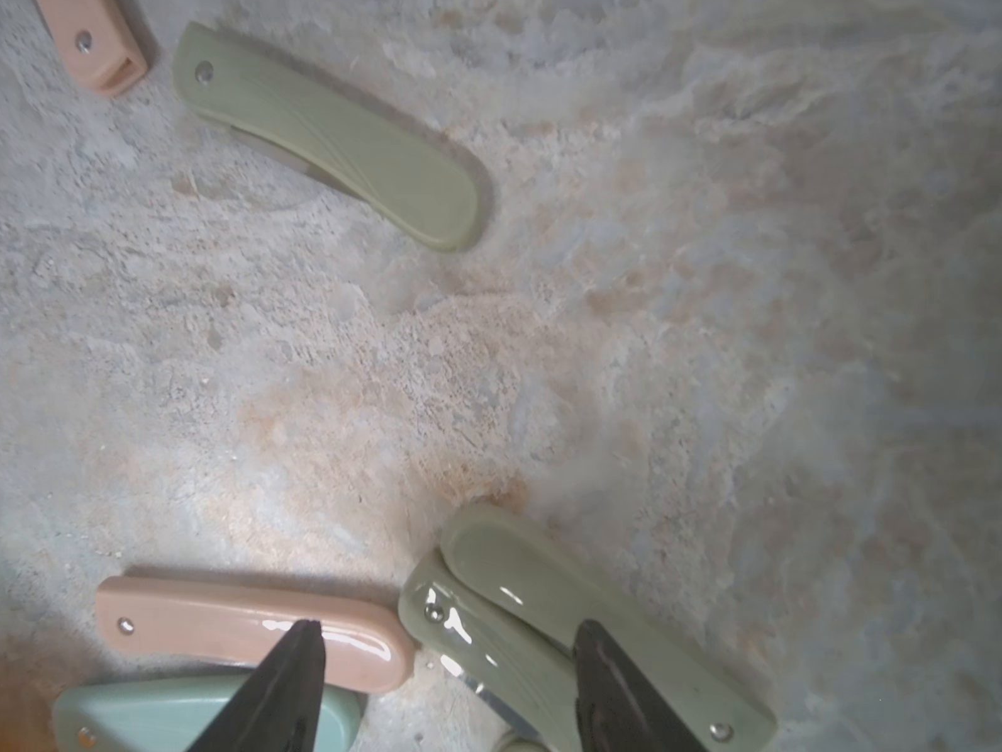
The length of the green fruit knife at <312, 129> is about 10.8 centimetres.
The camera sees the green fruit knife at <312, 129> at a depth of 12.8 centimetres.
